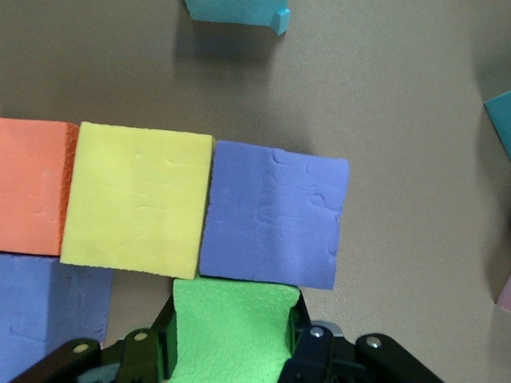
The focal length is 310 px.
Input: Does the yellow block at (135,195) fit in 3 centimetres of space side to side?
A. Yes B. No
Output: B.
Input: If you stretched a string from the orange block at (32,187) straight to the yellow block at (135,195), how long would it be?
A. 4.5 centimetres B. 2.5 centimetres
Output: A.
